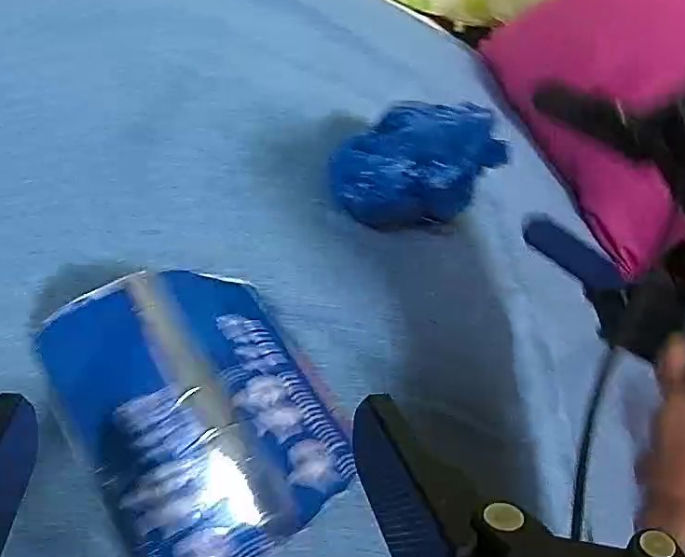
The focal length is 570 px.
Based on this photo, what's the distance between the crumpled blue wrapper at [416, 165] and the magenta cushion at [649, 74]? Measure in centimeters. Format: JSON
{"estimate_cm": 39.6}

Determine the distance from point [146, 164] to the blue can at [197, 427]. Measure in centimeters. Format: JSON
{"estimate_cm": 13.2}

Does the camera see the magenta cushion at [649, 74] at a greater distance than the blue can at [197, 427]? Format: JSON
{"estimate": true}

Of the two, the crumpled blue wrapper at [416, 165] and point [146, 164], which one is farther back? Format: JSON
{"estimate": "crumpled blue wrapper at [416, 165]"}

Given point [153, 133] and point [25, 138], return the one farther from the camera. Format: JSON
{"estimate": "point [153, 133]"}

